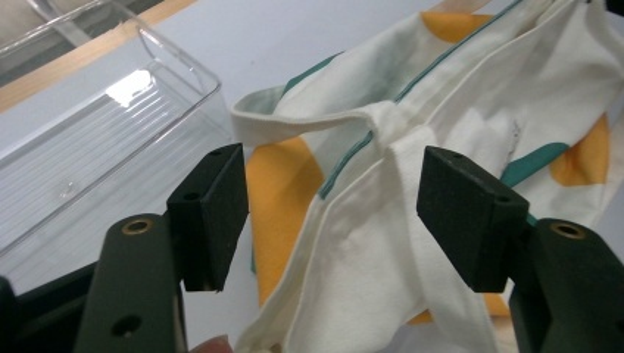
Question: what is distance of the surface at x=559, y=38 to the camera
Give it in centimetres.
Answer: 23

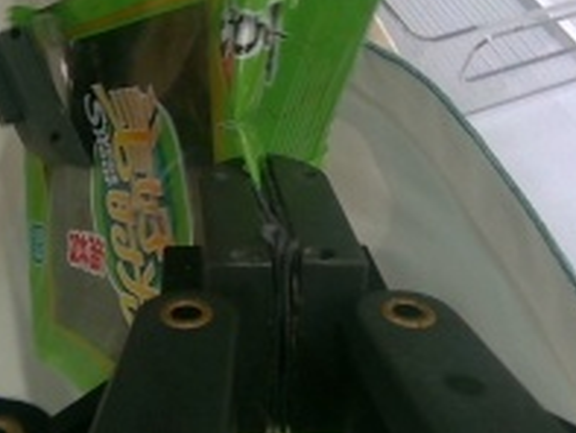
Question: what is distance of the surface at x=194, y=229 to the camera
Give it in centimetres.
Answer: 13

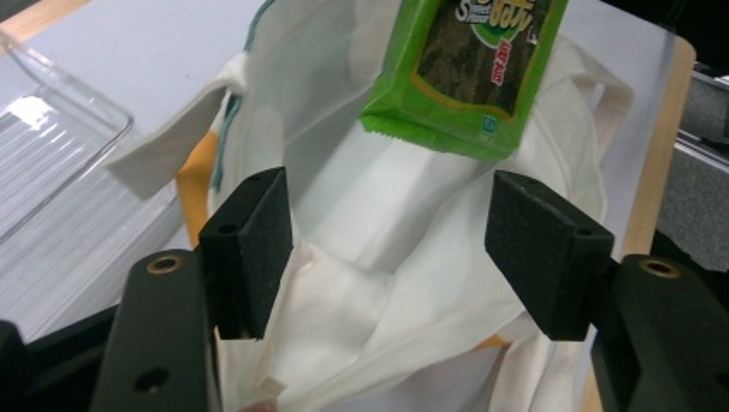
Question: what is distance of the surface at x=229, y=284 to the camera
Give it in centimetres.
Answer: 8

